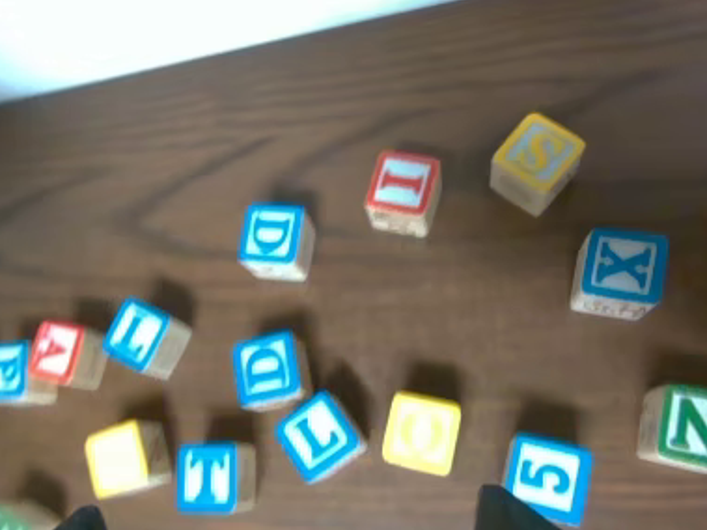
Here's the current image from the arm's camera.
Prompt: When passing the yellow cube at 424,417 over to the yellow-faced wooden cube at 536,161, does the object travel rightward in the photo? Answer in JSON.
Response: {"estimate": "yes"}

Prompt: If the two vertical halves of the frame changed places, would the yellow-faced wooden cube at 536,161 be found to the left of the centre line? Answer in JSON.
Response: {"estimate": "yes"}

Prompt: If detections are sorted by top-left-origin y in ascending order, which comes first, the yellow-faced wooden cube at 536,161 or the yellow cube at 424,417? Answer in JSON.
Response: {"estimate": "the yellow-faced wooden cube"}

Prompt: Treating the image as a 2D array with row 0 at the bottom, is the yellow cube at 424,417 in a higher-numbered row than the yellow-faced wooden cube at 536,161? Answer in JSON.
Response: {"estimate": "no"}

